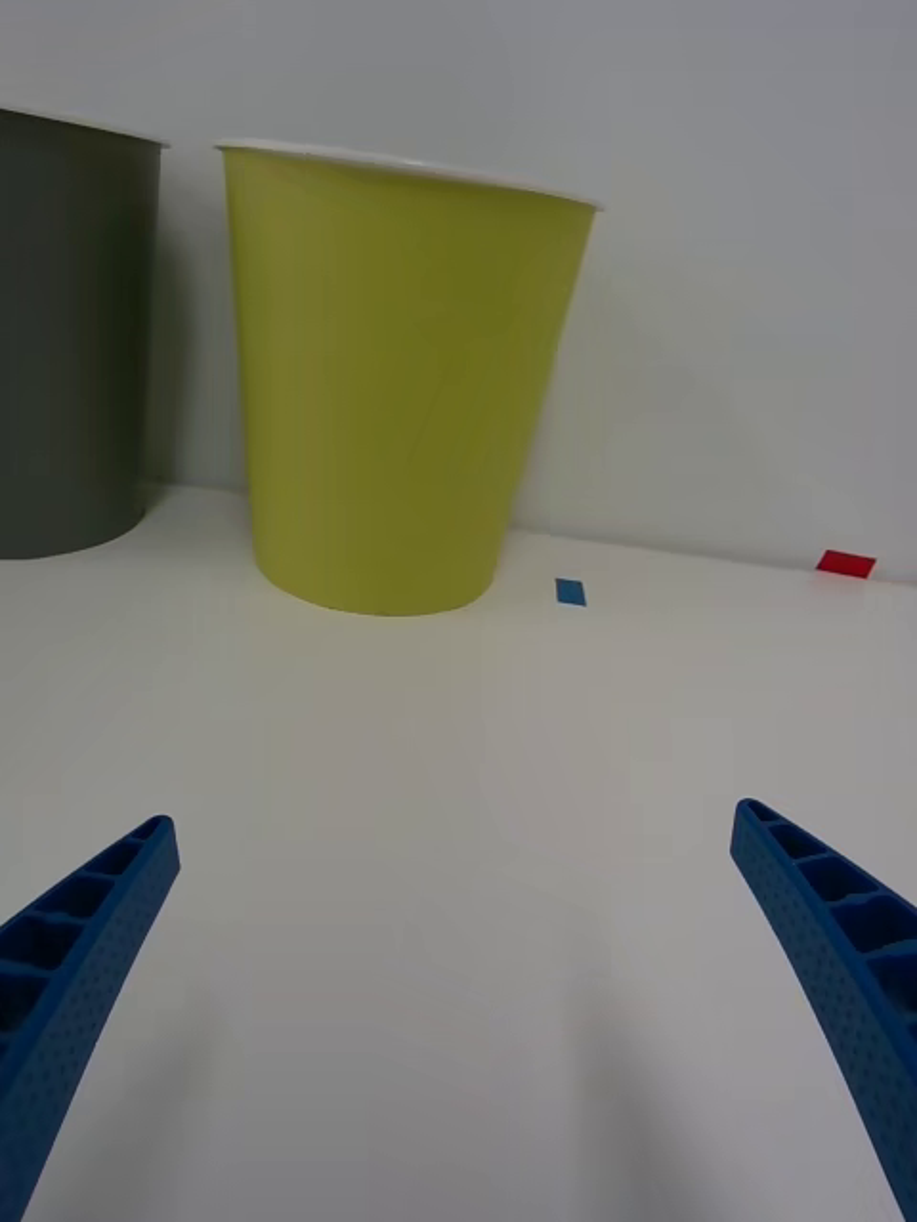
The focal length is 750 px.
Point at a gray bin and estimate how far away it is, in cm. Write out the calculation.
Pixel: (77, 231)
Opposite edges: (81, 125), (81, 547)
Span in the image = 547 - 125 = 422 px
Real span ≈ 22.5 cm
Depth = focal length × real span / span in the image = 750 × 22.5 / 422 = 40.0 cm
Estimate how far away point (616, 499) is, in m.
0.588
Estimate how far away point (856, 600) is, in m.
0.570
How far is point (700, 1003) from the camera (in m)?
0.237
